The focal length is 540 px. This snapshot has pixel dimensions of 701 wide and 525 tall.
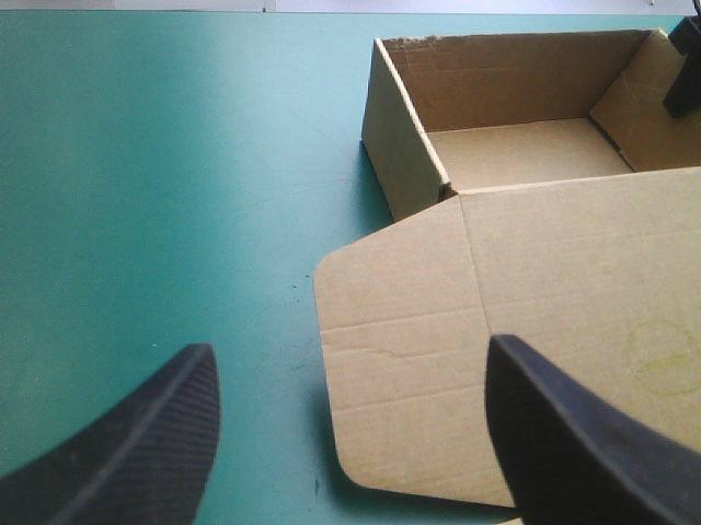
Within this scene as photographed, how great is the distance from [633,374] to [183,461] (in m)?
0.235

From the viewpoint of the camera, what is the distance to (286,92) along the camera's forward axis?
20.78 inches

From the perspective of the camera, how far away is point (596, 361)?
0.263 metres

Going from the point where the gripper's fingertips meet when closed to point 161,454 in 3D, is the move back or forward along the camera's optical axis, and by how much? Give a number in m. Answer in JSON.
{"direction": "back", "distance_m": 0.032}

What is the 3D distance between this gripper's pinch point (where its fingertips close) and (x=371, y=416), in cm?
15.1

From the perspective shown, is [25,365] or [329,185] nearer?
[25,365]

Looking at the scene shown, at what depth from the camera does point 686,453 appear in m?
0.073

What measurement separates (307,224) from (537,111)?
0.258 metres

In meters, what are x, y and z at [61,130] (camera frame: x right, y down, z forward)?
(-0.235, -0.087, 0.452)

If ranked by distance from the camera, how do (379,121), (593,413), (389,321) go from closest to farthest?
(593,413)
(389,321)
(379,121)

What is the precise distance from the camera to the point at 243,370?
1.075 ft

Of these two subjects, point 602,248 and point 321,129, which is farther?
point 321,129

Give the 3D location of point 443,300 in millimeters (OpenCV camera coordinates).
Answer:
(49, 33, 273)

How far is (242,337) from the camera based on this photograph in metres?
0.342

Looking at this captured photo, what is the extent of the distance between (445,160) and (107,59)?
33.7 cm

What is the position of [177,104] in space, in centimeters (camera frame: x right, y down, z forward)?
(-15.3, -11.9, 49.4)

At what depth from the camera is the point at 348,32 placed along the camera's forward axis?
62.1 cm

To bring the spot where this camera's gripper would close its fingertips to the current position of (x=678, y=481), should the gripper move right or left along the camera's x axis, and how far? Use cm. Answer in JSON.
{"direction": "right", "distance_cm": 3.8}

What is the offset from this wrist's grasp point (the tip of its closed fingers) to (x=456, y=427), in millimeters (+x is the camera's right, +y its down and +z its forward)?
(50, 59, 138)

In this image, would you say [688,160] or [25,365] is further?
[688,160]

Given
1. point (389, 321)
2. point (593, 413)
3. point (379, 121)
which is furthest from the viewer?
point (379, 121)

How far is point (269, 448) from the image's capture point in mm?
298

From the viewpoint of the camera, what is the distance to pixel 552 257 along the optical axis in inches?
10.94

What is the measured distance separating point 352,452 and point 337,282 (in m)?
0.082

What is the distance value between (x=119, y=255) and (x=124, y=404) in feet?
1.008

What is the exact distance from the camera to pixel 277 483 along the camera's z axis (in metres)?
0.287

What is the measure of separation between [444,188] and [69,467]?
266 mm
